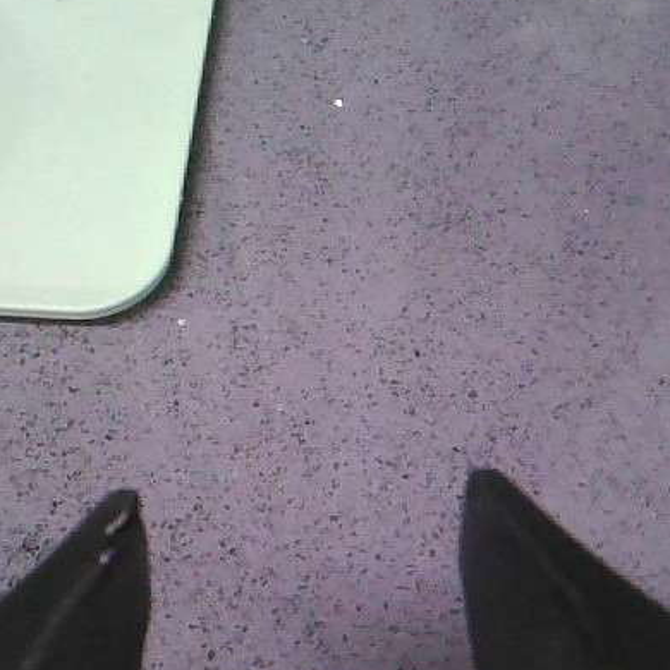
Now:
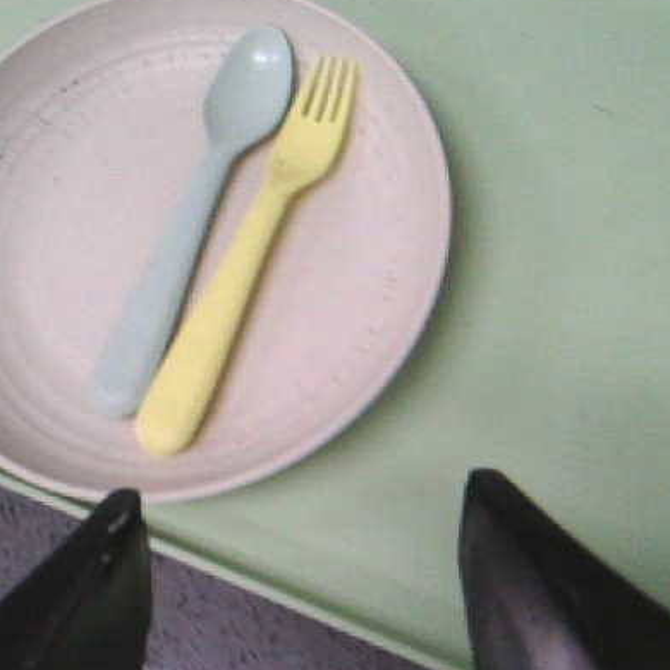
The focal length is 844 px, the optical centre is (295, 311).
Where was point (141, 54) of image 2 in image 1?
out of view
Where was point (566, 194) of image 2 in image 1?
[36, 46]
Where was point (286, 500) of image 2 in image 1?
out of view
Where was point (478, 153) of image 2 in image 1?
out of view
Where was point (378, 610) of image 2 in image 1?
out of view
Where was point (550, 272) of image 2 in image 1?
[26, 89]
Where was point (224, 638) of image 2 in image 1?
out of view
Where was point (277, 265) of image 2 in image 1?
out of view
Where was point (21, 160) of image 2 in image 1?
out of view
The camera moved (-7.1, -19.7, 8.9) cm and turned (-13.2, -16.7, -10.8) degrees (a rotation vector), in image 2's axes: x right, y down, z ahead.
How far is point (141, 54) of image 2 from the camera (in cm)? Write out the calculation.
Same point in image 1: out of view, so can't triangulate
Depth ≈ 35.6 cm
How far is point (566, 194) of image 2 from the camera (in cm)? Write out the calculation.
Same point in image 1: (36, 46)
Lens distortion: small
Corrected for the turn = (36, 46) rotated by (13.2, 16.7, 10.8) degrees = (352, -198)
Disparity in y = -198 − 194 = -392 px
Pixels from centre = -198 − 311 = -509 px
Depth = (focal length × move down − pixels from centre × move ahead) / disparity = (844 × (-19.7) − (-509) × 8.9) / (-392) = (-16626.8 − (-4530.1)) / (-392) = -12096.7 / (-392) = 30.9 cm
